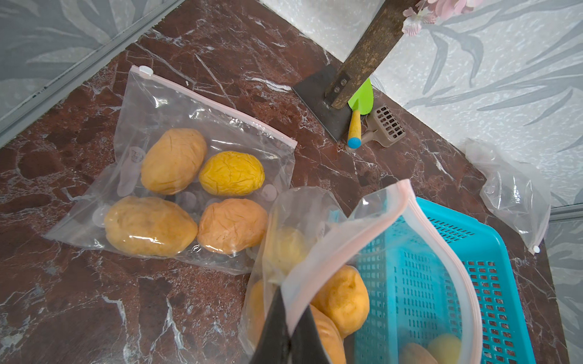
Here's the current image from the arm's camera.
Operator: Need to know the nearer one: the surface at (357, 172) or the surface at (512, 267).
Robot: The closer one is the surface at (357, 172).
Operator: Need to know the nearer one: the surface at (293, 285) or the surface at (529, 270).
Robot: The closer one is the surface at (293, 285).
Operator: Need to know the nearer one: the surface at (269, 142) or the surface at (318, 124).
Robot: The closer one is the surface at (269, 142).
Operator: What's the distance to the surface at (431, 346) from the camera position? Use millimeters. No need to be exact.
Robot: About 328 millimeters.
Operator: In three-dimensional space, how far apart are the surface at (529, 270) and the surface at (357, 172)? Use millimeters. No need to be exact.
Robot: Straight line: 565 millimeters.
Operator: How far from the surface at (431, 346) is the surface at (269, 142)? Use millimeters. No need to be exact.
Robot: Somewhere around 407 millimeters.
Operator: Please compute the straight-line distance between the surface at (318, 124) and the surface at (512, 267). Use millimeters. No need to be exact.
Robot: Somewhere around 606 millimeters.
